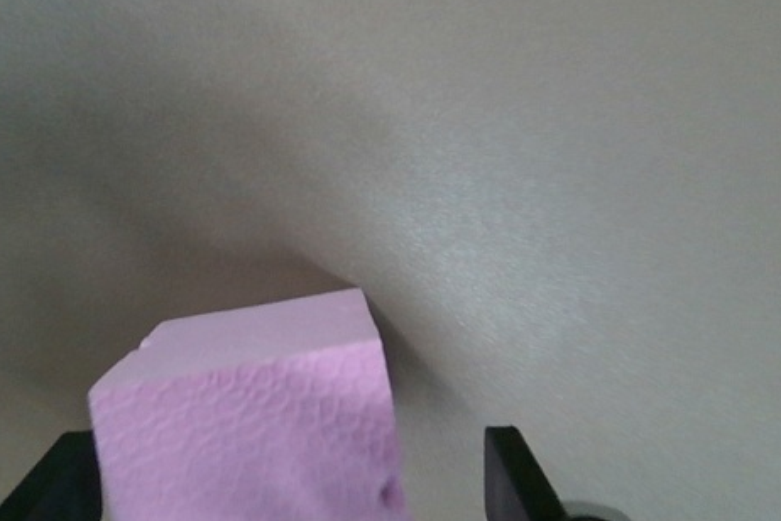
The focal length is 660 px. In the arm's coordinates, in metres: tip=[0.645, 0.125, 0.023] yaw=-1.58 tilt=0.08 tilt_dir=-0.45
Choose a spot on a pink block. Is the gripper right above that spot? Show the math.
Pink block: at (257, 466)
Where the gripper would land: (293, 437)
Error right in the image ≈ -0.006 m
Error up in the image ≈ 0.008 m (measured in the arm's xy plane; from this camera angle, the point appears below the landing spot)
Image right, in the arm's axes = (cos(yaw), sin(yaw)) = (cos(-1.58), sin(-1.58)) = (-0.009, -1.000)
Image up, in the arm's axes = (-sin(yaw), cos(yaw)) = (1.000, -0.009)
Move = error right × image right + error up × image up = -0.006 × (-0.009, -1.000) + 0.008 × (1.000, -0.009) = (0.008, 0.006) m
New position = tip + move = (0.645, 0.125) + (0.008, 0.006) = (0.653, 0.131) m
Length of the move = √(0.008² + 0.006²) = 0.010 m
Lined up (within 0.02 m)? 0.010 < 0.02, so yes
